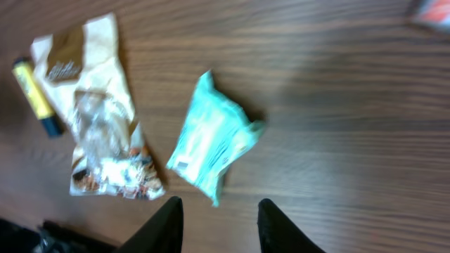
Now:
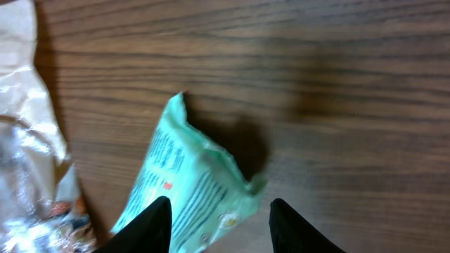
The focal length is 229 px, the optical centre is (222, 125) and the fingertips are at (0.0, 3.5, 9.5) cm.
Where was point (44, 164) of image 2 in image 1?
[122, 123]
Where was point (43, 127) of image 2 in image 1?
[120, 99]
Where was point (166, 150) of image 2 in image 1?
[200, 108]
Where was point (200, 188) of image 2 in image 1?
[220, 129]
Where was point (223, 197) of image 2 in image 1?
[235, 133]
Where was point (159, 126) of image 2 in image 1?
[194, 94]
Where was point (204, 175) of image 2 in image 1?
[223, 120]
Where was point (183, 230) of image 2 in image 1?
[212, 158]
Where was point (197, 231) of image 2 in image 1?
[220, 157]
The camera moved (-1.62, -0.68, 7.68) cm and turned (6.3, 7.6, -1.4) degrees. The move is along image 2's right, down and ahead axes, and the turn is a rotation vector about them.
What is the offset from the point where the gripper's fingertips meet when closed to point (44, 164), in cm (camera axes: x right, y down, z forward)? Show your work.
In image 1: (122, 123)
Lens distortion: small
Without the rotation = (122, 123) rotated by (-6.3, -7.6, 1.4) degrees = (83, 146)
Disparity in x = 83 - 44 = 39 px
Pixels from centre = 83 - 222 = -139 px
Depth = (focal length * move right - pixels from centre * move ahead) / disparity = (229 * (-1.62) - (-139) * 7.68) / 39 = (-370.98 - (-1067.52)) / 39 = 696.54 / 39 = 17.9 cm
Right of the camera ~ -14.1 cm
Down from the camera ~ 3.1 cm
From the fingertips = (right, down, depth) - fingertips = (-14.1, 3.1, 17.9) - (0.0, 3.5, 9.5) = (-14.1, -0.4, 8.4) cm
Between the fingers? no
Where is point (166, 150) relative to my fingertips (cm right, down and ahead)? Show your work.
In image 1: (200, 108)
Lens distortion: small, but the shift is too small to rely on once the turn is undone
Depth by eye ~ 12.8 cm
Right of the camera = (x - centre x) * depth / focal length = (166 - 222) * 12.8 / 229 = -3.1 cm
Down from the camera = (y - centre y) * depth / focal length = (150 - 125) * 12.8 / 229 = 1.4 cm
From the fingertips = (right, down, depth) - fingertips = (-3.1, 1.4, 12.8) - (0.0, 3.5, 9.5) = (-3.1, -2.1, 3.3) cm
Between the fingers? no
